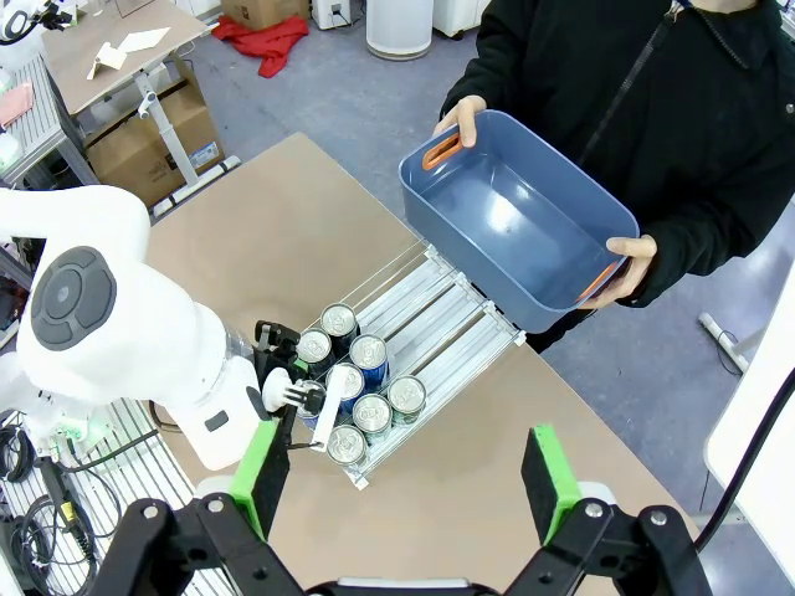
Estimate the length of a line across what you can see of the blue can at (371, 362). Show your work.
True span ≈ 4.5 cm
Endpoints: (354, 365), (387, 360)
Span in pixels = √((387 − 354)² + (365 − 360)²) = 33 px
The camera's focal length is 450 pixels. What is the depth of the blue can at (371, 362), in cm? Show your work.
Distance = focal length × true span ÷ span in pixels = 450 × 4.5 ÷ 33 = 61.4 cm
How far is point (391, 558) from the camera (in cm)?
61.7
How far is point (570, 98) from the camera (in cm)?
56.2
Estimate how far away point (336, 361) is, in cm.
67.4
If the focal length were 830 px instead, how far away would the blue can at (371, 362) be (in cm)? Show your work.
Distance = focal length × true span ÷ span in pixels = 830 × 4.5 ÷ 33 = 113.2 cm
